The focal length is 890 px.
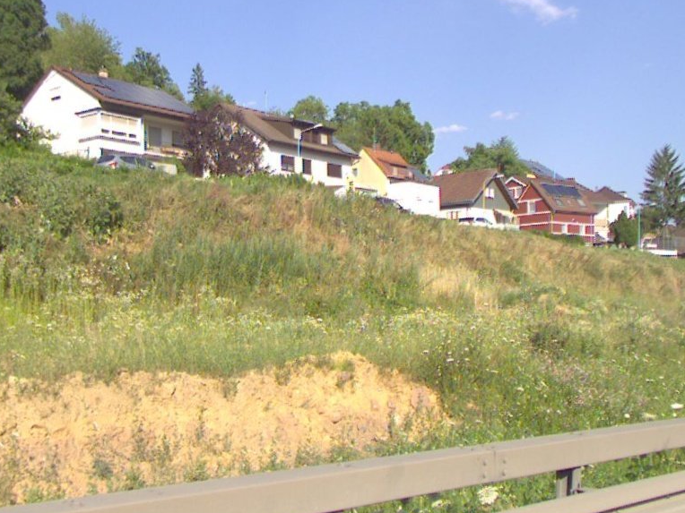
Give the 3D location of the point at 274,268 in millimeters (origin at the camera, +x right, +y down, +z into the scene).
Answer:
(-2132, 339, 27746)

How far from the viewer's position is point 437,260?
41453 mm

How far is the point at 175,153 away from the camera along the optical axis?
59.0 meters

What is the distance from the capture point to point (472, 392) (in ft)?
40.8

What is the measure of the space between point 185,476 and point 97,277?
1506 cm

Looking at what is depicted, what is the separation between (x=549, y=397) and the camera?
13484 millimetres

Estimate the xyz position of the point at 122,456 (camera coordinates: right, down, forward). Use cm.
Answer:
(-231, 202, 905)

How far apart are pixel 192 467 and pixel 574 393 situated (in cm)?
617

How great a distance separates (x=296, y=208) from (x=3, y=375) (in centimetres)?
2579

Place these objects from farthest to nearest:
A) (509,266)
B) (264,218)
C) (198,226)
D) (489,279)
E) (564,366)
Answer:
(509,266) > (489,279) > (264,218) > (198,226) > (564,366)

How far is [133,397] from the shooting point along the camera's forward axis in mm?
9719

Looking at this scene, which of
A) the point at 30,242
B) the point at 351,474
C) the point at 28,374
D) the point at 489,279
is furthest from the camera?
the point at 489,279

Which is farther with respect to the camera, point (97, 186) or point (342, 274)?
point (342, 274)

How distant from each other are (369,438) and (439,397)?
1574 mm

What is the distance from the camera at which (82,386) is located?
365 inches

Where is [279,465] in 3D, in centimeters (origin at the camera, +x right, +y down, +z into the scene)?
(-66, 210, 916)

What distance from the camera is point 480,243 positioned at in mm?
53345

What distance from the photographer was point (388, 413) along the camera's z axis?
11674 millimetres

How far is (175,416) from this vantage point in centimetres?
976

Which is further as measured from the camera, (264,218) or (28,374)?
(264,218)

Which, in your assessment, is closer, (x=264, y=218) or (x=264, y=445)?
(x=264, y=445)

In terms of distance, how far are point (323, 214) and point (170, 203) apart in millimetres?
7874

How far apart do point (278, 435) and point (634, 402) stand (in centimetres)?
539
